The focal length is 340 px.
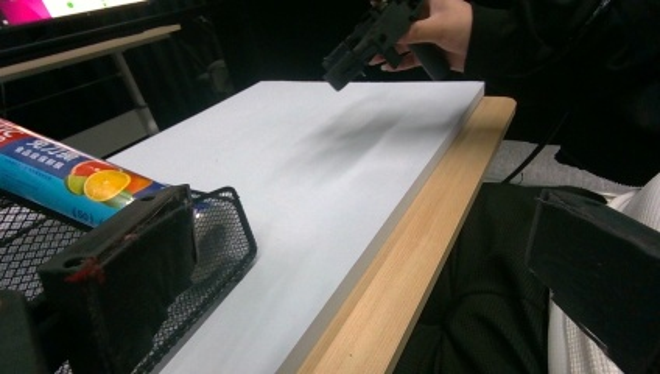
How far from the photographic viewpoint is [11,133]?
287 millimetres

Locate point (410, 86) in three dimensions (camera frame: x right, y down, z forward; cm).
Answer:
(14.4, -18.2, 61.0)

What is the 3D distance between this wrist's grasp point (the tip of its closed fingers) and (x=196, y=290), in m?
0.18

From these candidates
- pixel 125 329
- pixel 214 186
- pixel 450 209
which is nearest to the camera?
pixel 125 329

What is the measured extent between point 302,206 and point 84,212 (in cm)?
18.3

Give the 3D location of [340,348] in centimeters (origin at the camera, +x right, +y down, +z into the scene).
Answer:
(0.7, 10.9, 22.9)

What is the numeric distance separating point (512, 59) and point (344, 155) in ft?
0.71

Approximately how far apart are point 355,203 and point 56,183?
249 mm

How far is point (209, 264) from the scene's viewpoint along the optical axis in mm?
255

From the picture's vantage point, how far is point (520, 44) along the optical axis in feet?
1.18

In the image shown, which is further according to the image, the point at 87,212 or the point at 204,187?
the point at 204,187

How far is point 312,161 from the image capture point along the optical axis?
427 mm

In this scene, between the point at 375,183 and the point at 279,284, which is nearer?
the point at 279,284

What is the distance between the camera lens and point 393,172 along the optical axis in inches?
14.74

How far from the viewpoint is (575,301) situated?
77 mm

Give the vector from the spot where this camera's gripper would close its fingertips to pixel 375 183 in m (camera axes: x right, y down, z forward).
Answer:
(0.039, -0.012, 0.248)

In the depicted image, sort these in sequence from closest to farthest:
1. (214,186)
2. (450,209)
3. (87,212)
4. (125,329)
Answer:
1. (125,329)
2. (87,212)
3. (450,209)
4. (214,186)

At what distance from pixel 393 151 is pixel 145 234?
0.37 m

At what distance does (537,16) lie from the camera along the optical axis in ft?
1.14

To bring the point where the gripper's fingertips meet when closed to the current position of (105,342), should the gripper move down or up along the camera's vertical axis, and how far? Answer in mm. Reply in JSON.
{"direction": "down", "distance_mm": 19}

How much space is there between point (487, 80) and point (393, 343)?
0.33 metres

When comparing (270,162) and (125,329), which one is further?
(270,162)

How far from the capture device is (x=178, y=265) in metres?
0.08

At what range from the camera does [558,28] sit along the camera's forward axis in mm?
347

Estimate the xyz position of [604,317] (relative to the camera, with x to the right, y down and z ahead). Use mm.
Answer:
(58, 27, 71)

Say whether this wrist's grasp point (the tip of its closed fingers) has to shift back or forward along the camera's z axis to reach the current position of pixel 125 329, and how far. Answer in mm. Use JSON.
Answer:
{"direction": "back", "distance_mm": 51}

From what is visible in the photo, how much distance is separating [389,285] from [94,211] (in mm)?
228
